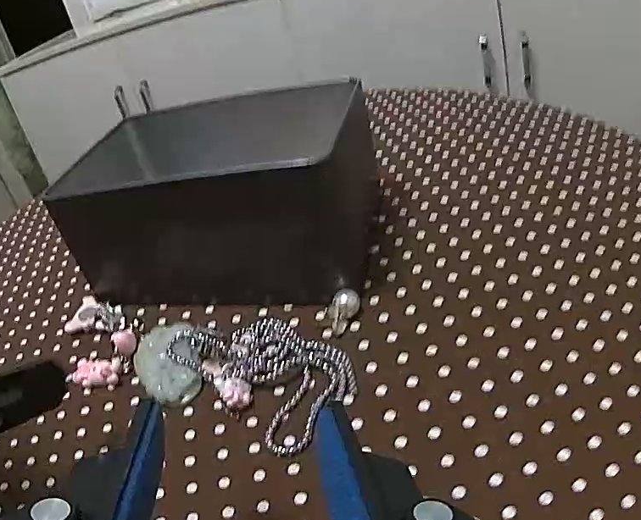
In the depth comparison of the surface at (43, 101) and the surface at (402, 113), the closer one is the surface at (402, 113).
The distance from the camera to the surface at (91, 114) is 1101 mm.
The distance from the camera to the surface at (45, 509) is 67 mm.
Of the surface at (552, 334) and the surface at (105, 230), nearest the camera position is the surface at (552, 334).
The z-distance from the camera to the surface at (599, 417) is 151 mm.
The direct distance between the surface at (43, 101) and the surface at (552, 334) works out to 1258 mm.
